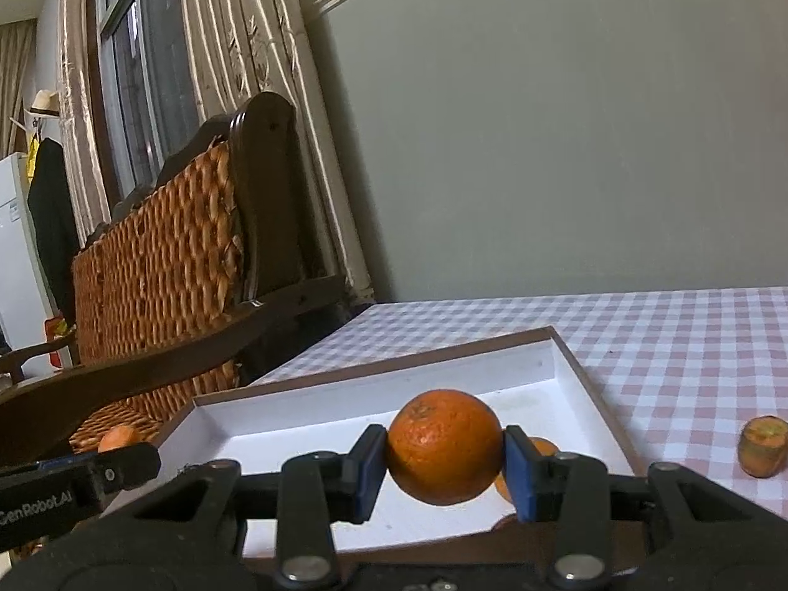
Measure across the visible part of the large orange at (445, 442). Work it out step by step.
True size ≈ 3.5 cm
Opposite edges: (445, 389), (445, 505)
Apparent size = 505 - 389 = 116 px
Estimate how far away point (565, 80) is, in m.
0.508
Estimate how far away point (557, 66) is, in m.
0.506
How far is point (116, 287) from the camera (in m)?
1.087
